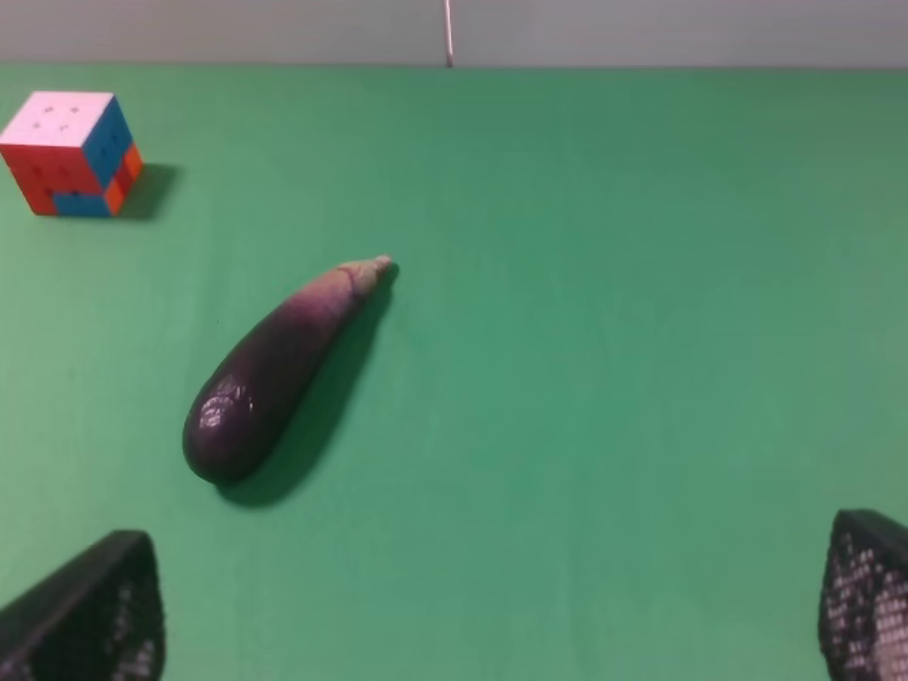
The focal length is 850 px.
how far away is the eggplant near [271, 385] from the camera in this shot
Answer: Approx. 41.1 centimetres
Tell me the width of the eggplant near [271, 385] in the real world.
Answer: Approx. 4.1 centimetres
